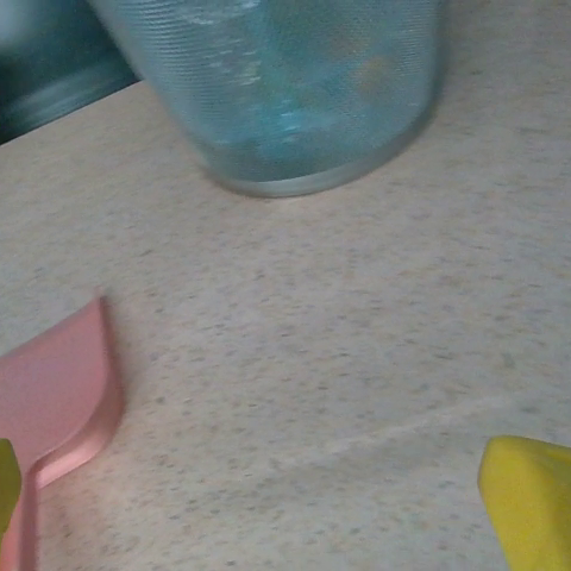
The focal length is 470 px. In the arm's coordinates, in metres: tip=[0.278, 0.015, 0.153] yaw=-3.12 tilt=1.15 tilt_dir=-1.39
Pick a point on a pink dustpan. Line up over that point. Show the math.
Pink dustpan: at (50, 397)
Going straight down, the gripper lands at: (358, 563)
Gap right in the image ≈ -0.191 m
Gap up in the image ≈ 0.106 m
Image right, in the arm's axes = (cos(yaw), sin(yaw)) = (cos(-3.12), sin(-3.12)) = (-1.000, -0.022)
Image up, in the arm's axes = (-sin(yaw), cos(yaw)) = (0.022, -1.000)
Move = gap right · image right + gap up · image up = -0.191 · (-1.000, -0.022) + 0.106 · (0.022, -1.000) = (0.193, -0.102) m
Goal = tip + move = (0.278, 0.015) + (0.193, -0.102) = (0.471, -0.087) m
Length of the move = √(0.193² + (-0.102)²) = 0.218 m
Already lined up (within 0.02 m)? 0.218 ≥ 0.02, so no
